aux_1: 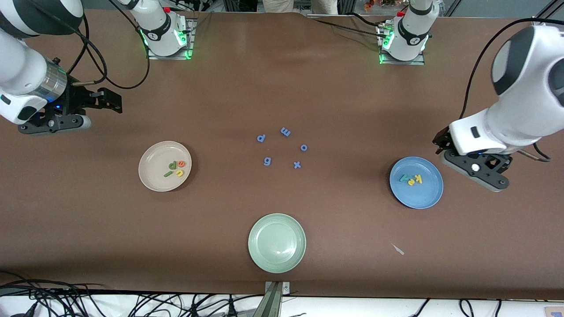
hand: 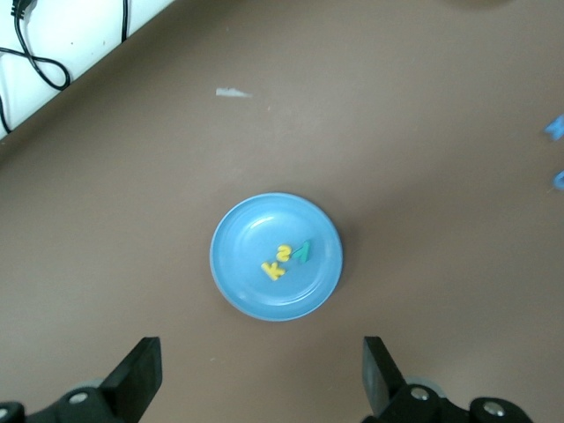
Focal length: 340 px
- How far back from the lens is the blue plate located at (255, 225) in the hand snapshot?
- 52 cm
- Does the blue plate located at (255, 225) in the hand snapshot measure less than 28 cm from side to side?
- yes
